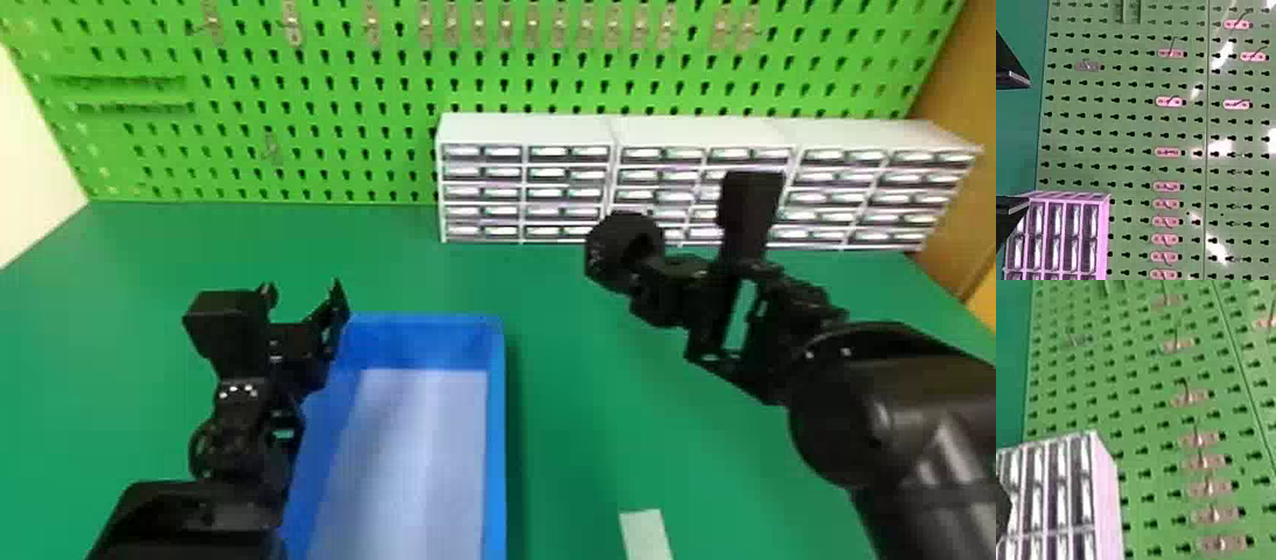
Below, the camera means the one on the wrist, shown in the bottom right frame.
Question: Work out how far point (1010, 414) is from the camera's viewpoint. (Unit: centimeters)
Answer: 78.7

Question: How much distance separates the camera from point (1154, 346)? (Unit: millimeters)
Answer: 873

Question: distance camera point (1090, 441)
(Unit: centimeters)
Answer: 59.1

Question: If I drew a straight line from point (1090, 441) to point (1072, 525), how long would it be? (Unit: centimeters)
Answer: 14.0

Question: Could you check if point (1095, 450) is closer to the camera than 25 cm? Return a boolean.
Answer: False

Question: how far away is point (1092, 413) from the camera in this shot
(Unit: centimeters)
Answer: 80.9

